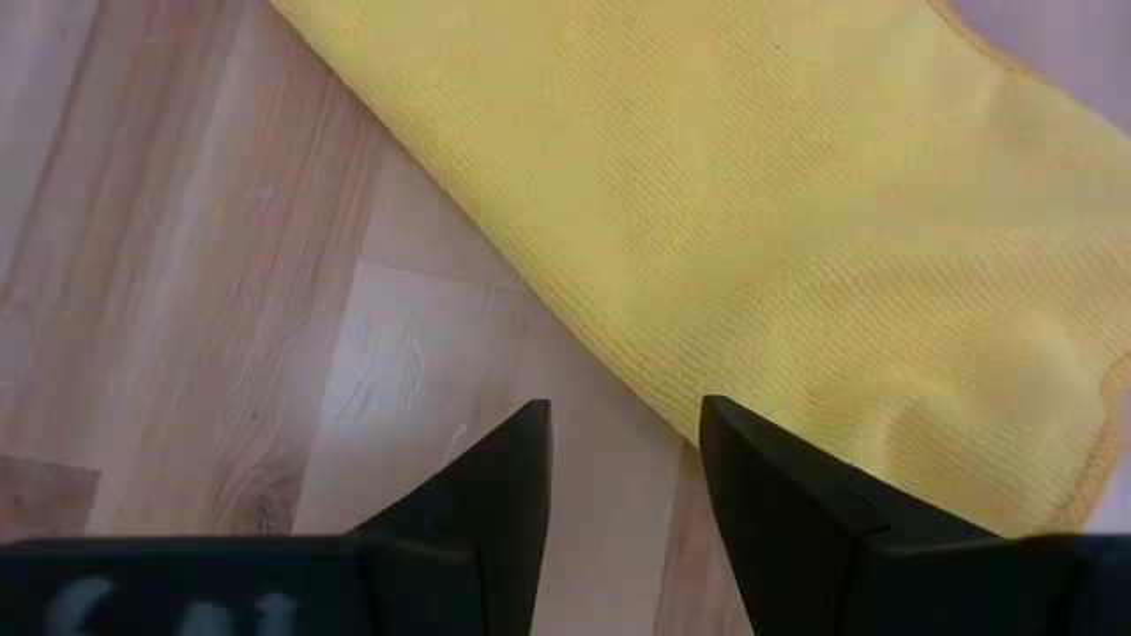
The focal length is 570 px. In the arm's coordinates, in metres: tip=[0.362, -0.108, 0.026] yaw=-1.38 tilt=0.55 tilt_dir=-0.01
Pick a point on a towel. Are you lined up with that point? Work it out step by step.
Towel: pixel (799, 200)
Going straight down, the gripper lands at: (596, 426)
Gap right in the image ≈ 0.054 m
Gap up in the image ≈ 0.059 m
Image right, in the arm's axes = (cos(yaw), sin(yaw)) = (cos(-1.38), sin(-1.38)) = (0.190, -0.982)
Image up, in the arm's axes = (-sin(yaw), cos(yaw)) = (0.982, 0.190)
Move = gap right × image right + gap up × image up = 0.054 × (0.190, -0.982) + 0.059 × (0.982, 0.190) = (0.068, -0.042) m
Target = tip + move = (0.362, -0.108) + (0.068, -0.042) = (0.430, -0.150) m
Distance to move = √(0.068² + (-0.042)²) = 0.080 m
Lined up (within 0.02 m)? 0.080 ≥ 0.02, so no
